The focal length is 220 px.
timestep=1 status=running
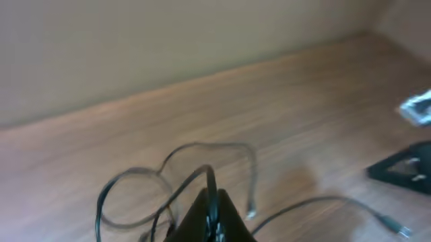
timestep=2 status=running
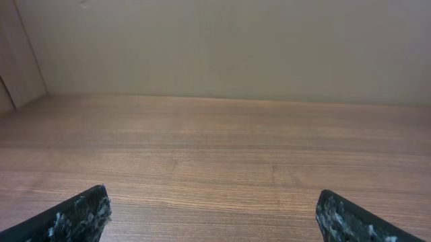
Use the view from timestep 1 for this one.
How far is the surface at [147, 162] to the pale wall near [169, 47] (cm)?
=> 23
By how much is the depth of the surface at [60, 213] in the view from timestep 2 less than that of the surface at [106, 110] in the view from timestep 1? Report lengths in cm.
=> 38
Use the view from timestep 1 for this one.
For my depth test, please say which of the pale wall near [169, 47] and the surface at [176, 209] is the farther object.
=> pale wall near [169, 47]
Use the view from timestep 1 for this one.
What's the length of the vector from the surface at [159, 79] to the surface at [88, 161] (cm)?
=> 23
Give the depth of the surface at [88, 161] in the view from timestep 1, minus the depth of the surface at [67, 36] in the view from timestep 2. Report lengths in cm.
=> -21
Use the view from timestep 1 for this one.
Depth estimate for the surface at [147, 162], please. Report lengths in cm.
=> 39
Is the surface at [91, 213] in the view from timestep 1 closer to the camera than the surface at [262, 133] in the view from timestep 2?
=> Yes
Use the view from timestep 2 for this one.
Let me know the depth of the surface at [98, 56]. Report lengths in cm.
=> 61
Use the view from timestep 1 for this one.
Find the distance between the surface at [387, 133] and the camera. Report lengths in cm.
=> 49
